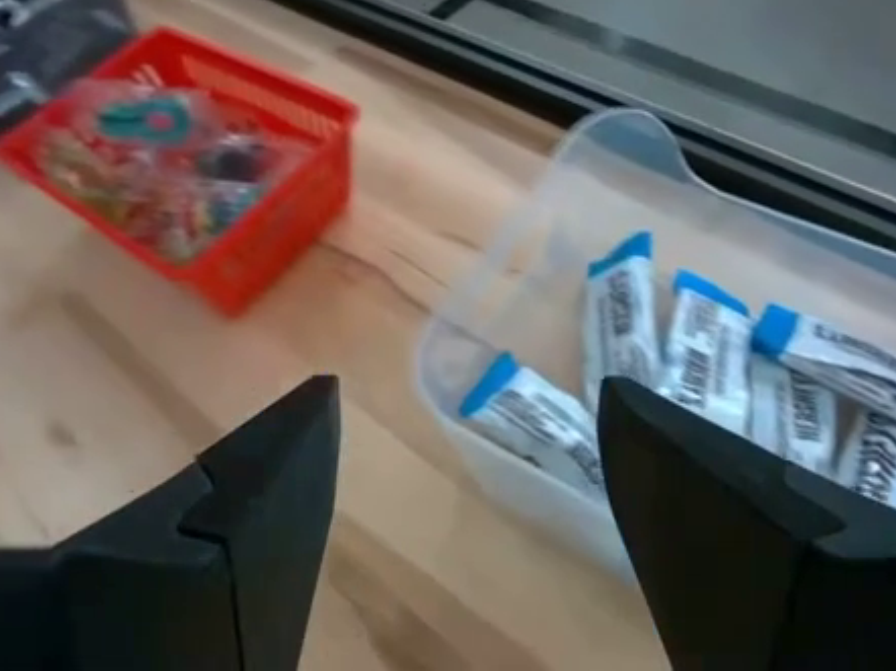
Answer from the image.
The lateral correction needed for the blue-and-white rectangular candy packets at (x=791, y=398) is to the right.
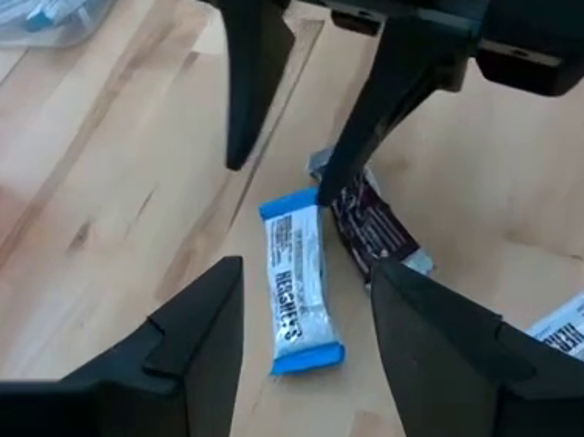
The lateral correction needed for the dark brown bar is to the right.
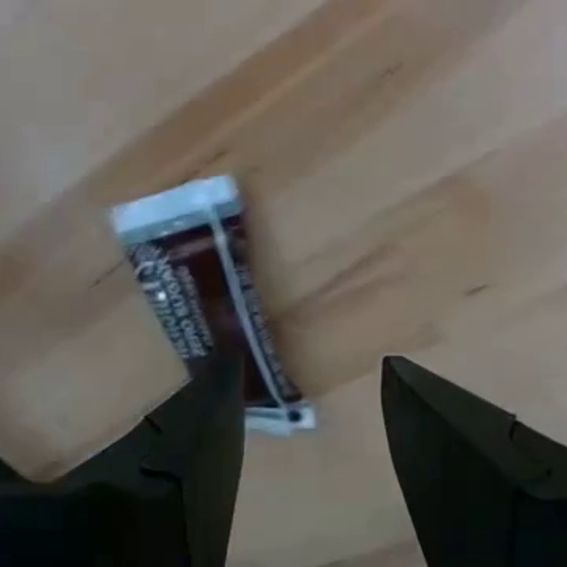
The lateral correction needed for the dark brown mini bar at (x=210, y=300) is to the left.
